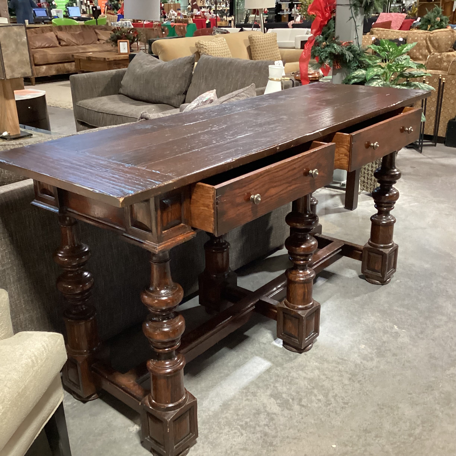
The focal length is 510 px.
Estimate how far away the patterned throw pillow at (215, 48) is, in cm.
480.1
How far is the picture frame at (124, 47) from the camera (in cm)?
707.0
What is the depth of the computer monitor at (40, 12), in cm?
1259.8
